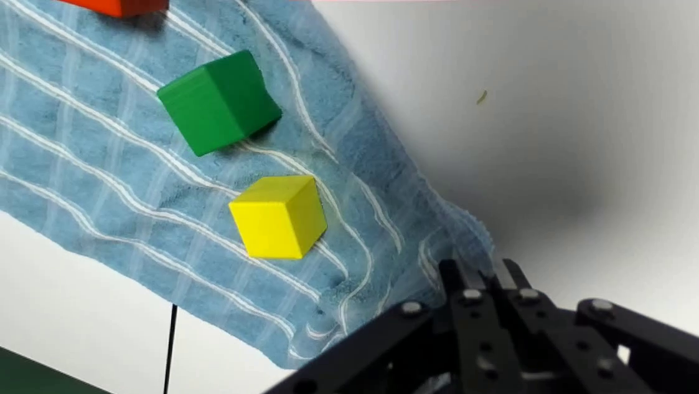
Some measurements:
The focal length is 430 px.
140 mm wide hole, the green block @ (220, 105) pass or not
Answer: Yes.
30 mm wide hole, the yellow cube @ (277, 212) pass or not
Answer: No.
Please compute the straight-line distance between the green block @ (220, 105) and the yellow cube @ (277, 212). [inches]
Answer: About 3.2 in.
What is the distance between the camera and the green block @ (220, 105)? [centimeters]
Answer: About 27.9 cm.
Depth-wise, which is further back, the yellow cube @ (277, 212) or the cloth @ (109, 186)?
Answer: The cloth.
